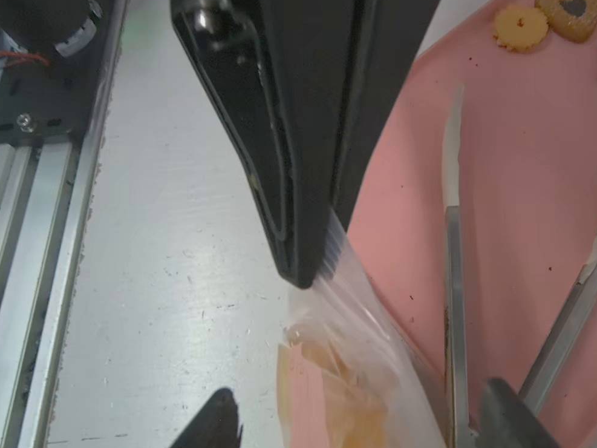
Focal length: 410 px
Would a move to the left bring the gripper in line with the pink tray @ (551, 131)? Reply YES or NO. NO
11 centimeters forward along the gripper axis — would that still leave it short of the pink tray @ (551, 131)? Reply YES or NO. YES
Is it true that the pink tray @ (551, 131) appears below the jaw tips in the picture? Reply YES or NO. NO
